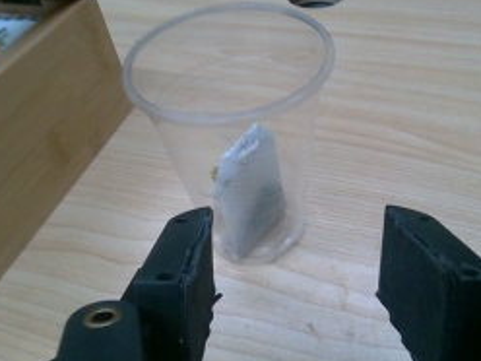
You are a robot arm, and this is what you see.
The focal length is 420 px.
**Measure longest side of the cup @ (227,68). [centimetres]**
Judging from the image, the cup @ (227,68) is about 8.4cm long.

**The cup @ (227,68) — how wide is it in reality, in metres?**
In reality, the cup @ (227,68) is 0.060m wide.

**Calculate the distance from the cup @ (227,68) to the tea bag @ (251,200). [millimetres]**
The straight-line distance between the cup @ (227,68) and the tea bag @ (251,200) is 56mm.

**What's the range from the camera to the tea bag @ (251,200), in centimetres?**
The tea bag @ (251,200) appears at a camera distance of 15.9cm.

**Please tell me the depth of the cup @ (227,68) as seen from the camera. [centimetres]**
The camera is separated from the cup @ (227,68) by 17.1cm.

